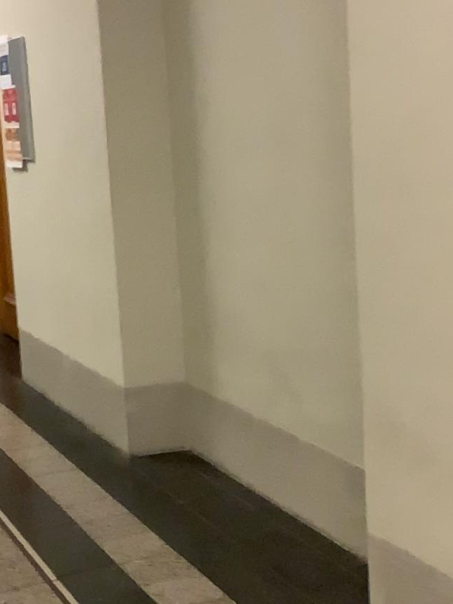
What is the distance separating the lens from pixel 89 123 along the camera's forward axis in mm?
4712

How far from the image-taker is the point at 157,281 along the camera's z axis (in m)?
4.62

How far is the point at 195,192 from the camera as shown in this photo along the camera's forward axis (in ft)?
14.6

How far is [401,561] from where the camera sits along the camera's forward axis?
2.94 metres

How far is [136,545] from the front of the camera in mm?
3775

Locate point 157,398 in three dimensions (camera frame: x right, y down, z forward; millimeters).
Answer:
(-284, 398, 4688)

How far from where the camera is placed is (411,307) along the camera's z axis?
2761 mm

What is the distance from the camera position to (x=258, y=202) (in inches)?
156

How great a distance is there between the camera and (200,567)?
358cm

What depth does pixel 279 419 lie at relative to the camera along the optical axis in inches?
158

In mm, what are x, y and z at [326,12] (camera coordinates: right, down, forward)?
(309, -889, 3445)
